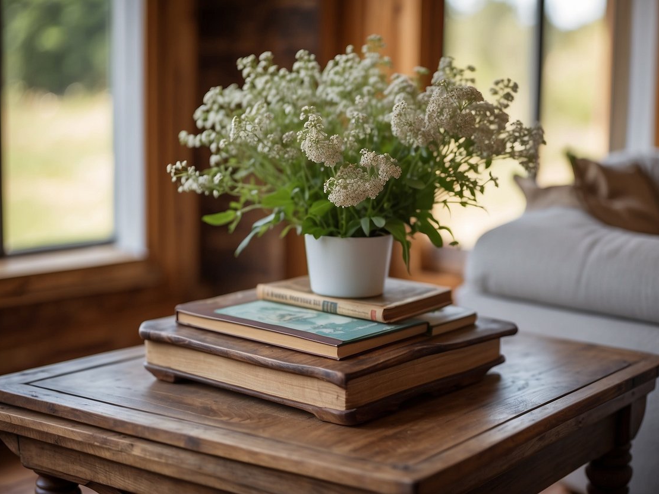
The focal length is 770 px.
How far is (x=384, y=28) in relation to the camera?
2.85 meters

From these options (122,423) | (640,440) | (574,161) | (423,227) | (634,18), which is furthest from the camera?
(634,18)

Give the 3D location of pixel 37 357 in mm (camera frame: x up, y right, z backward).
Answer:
(-340, -897, -2366)

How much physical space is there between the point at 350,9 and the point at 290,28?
10.7 inches

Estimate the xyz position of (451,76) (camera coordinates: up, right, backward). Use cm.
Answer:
(31, 22, -138)

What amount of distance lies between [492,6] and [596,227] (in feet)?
5.87

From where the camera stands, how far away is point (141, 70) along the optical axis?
2645 mm

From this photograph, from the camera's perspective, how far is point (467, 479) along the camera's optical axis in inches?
38.2

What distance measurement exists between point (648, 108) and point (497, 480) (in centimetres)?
343

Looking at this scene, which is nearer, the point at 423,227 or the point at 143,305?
the point at 423,227

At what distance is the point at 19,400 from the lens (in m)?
1.18

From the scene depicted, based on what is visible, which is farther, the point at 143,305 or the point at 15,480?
the point at 143,305

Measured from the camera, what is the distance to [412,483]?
0.86 metres

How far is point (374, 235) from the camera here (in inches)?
51.1

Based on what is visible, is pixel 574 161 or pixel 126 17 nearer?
pixel 574 161

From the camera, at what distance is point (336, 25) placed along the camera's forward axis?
284cm

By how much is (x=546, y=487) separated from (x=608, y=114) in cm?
321

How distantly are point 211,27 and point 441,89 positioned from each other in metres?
1.83

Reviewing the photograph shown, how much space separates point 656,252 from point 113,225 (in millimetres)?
1871

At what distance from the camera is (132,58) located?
2668 millimetres

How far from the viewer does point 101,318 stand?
2557mm

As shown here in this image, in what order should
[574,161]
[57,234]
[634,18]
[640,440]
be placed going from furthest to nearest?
[634,18] → [57,234] → [574,161] → [640,440]

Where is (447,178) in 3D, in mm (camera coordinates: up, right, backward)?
(117, 201, -1313)
